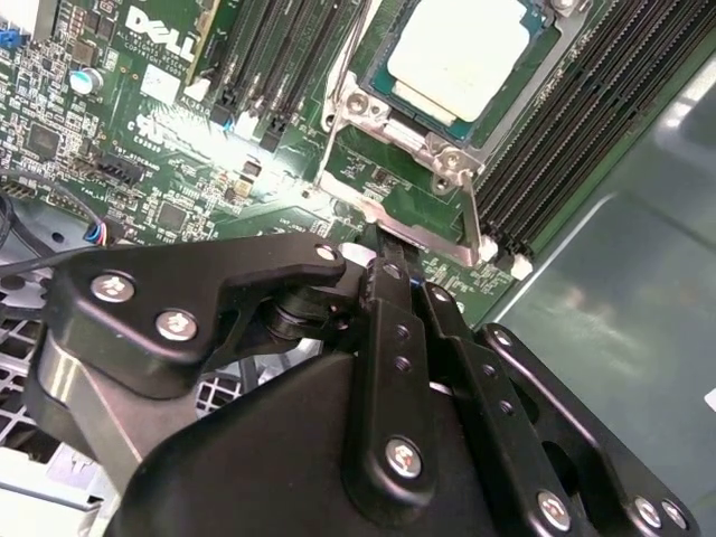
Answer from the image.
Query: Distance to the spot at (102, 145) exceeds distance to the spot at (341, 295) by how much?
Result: 2.9 in.
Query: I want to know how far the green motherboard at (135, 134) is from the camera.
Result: 7.3 in.
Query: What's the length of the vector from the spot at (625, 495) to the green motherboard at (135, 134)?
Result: 8.0 in.
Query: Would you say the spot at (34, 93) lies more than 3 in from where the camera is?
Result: Yep.
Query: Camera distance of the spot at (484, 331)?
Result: 4.7 in.
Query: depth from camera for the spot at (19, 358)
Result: 8.1 in.
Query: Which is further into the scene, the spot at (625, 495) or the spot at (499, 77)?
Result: The spot at (499, 77).
